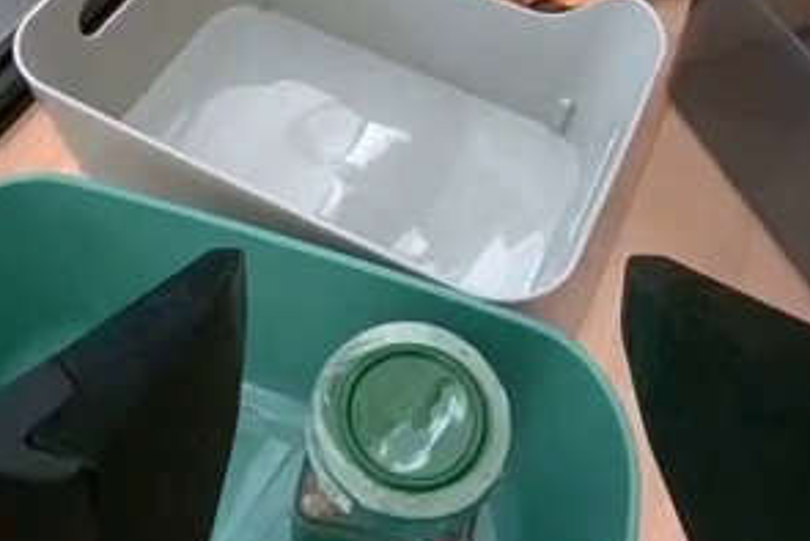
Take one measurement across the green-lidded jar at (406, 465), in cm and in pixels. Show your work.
True span ≈ 4.1 cm
Opposite edges: (307, 446), (496, 483)
Span in pixels = √((496 − 307)² + (483 − 446)²) = 193 px
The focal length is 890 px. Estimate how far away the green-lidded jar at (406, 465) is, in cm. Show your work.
Distance from the camera = focal length × true span / span in pixels = 890 × 4.1 / 193 = 18.9 cm
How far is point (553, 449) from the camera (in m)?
0.250
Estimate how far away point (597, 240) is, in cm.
35.1
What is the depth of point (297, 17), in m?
0.407
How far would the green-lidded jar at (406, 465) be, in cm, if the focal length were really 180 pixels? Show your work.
Distance from the camera = focal length × true span / span in pixels = 180 × 4.1 / 193 = 3.8 cm
